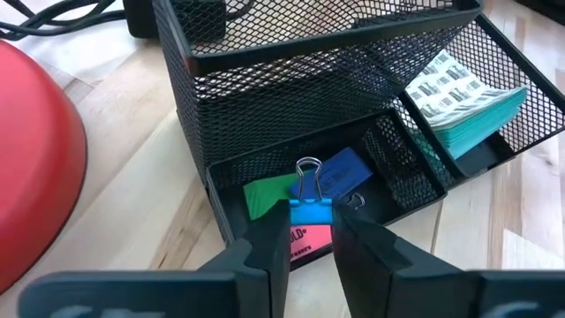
Input: Does the camera see the spot at column 236, row 121 from a shorter distance than the spot at column 133, row 240? Return a boolean.
Output: true
Input: If I'm looking through this camera, how far away is the spot at column 104, row 154 (centimetres)? Digits only.
Output: 14.9
Input: From this vantage point, how far off is the spot at column 17, row 56 (centimetres)? Digits only.
Output: 13.4
Input: Distance of the spot at column 510, row 137 from the lens (centimetres)? Digits only.
Output: 19.5
